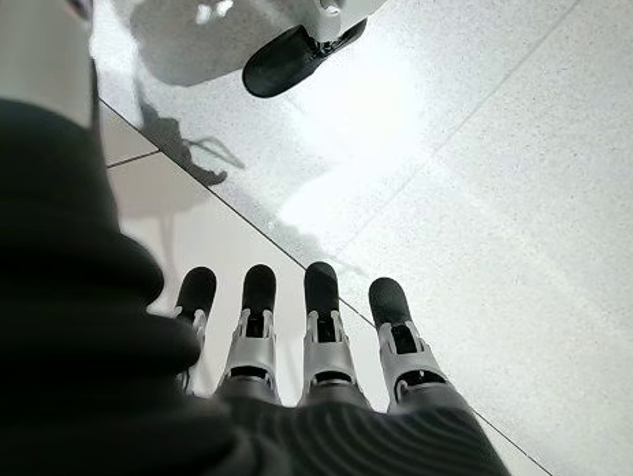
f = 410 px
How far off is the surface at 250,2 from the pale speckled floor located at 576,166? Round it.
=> 46 centimeters
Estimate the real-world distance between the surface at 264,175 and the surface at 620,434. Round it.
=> 66 centimeters
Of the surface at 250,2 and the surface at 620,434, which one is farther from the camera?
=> the surface at 620,434
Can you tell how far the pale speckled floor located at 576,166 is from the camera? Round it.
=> 56 centimeters
